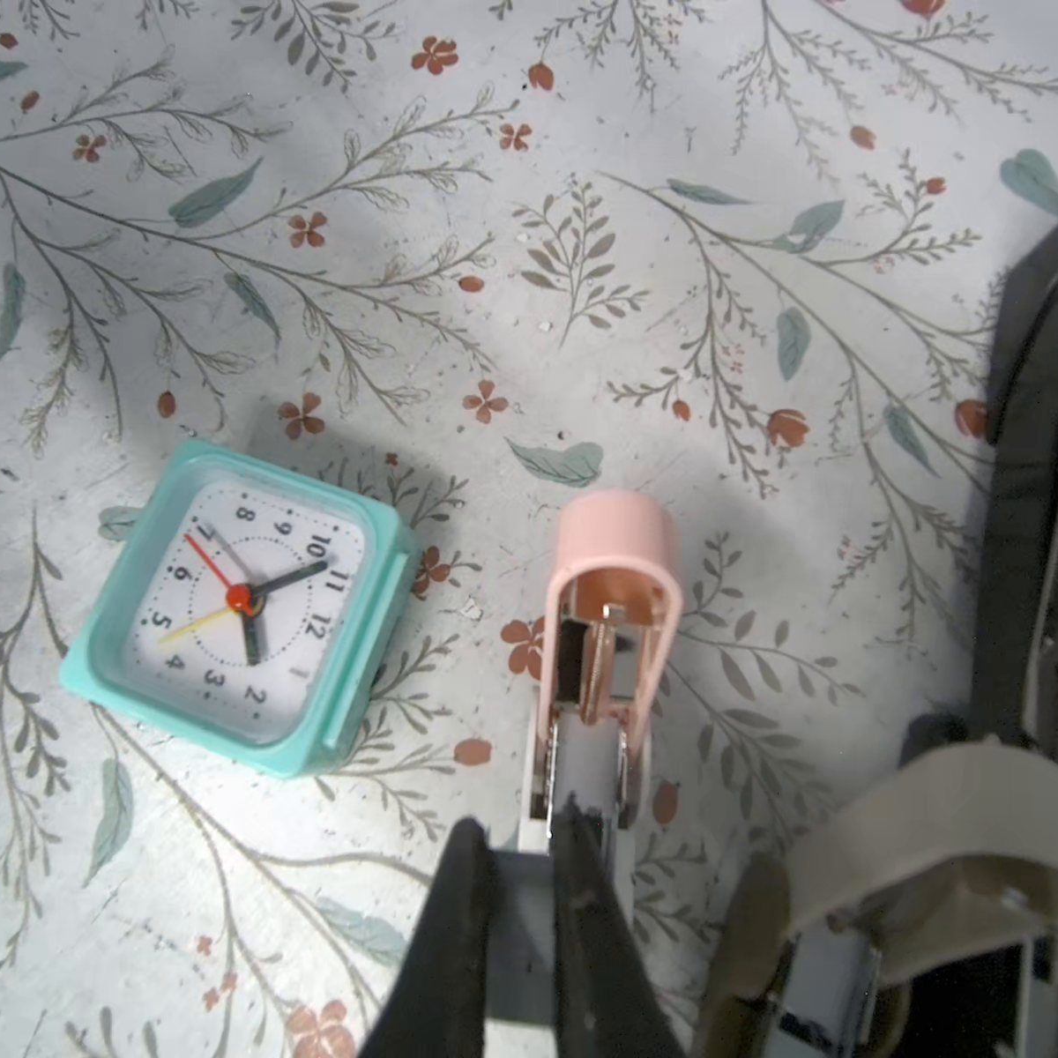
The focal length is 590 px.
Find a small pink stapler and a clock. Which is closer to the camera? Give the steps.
Small pink stapler: pixel (617, 600), depth ~ 10.1 cm
Clock: pixel (252, 597), depth ~ 13.6 cm
Depths: 10.1 < 13.6
Closer to the camera: small pink stapler
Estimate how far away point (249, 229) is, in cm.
19.6
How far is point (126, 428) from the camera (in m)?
0.178
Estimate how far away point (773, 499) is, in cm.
16.6
